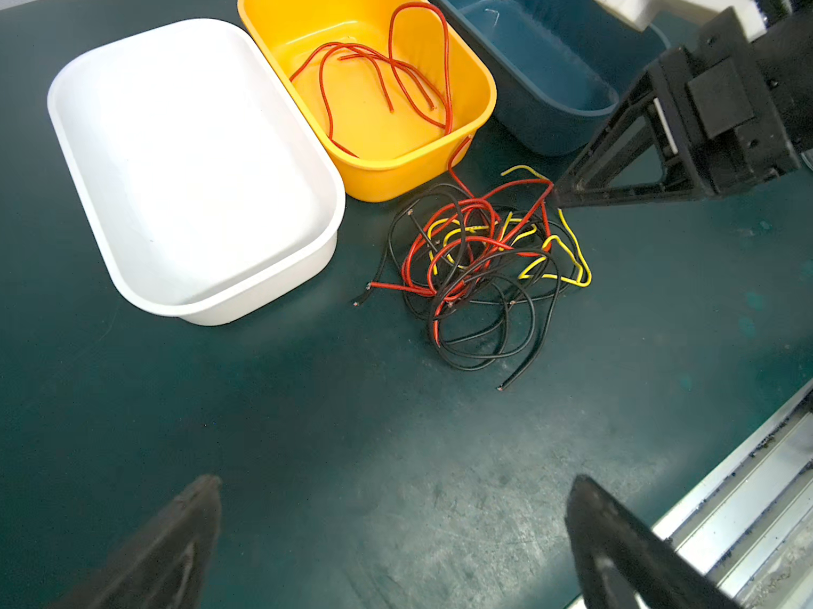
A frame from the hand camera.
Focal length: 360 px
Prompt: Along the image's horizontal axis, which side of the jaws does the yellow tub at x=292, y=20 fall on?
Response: left

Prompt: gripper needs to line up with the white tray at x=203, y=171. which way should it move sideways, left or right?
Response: left

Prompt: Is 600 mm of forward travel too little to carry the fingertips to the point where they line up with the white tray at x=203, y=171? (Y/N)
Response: N

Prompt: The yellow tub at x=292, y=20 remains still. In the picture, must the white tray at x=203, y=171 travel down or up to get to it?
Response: up

